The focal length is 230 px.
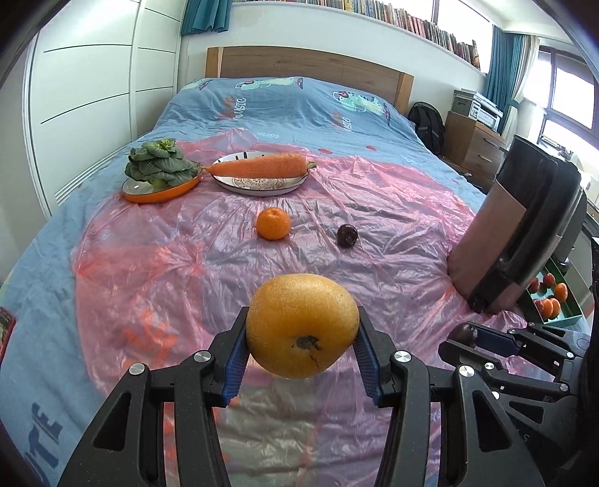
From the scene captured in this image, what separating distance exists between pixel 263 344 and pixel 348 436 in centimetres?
12.0

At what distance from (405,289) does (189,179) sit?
403mm

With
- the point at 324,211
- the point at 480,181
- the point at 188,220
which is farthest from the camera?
the point at 480,181

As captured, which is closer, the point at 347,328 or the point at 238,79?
the point at 347,328

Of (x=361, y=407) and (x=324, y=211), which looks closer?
(x=361, y=407)

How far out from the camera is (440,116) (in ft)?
4.62

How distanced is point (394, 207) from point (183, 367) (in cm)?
40.3

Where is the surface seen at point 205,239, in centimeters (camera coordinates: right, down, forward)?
(-11.7, -1.7, 26.9)

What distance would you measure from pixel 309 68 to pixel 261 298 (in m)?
1.76

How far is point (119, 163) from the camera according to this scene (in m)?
0.45

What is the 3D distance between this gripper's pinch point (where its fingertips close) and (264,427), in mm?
97

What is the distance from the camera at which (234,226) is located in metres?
0.30

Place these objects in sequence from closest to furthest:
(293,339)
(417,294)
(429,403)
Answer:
(429,403) < (293,339) < (417,294)

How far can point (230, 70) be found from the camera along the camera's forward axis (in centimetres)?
121.1

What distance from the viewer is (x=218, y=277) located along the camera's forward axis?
229 mm

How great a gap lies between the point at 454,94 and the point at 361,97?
112.4 cm

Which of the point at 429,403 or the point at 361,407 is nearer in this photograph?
the point at 429,403

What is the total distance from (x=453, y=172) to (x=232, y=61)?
1.59m

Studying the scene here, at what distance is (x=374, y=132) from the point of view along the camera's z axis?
1.03 meters

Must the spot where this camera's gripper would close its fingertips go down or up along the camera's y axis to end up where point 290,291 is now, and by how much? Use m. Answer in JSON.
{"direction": "up", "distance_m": 0.019}

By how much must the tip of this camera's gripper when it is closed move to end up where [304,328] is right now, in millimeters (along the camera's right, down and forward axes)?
(2, -5, -43)

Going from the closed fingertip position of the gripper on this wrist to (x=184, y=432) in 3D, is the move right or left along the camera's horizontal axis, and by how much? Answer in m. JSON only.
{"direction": "left", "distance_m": 0.030}

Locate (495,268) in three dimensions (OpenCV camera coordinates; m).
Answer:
(0.243, 0.019, 0.208)

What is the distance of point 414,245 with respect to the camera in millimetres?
313

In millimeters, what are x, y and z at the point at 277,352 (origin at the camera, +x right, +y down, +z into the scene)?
(-10, 42, 90)

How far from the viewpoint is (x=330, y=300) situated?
92 millimetres

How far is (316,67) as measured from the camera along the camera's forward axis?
1.24 metres
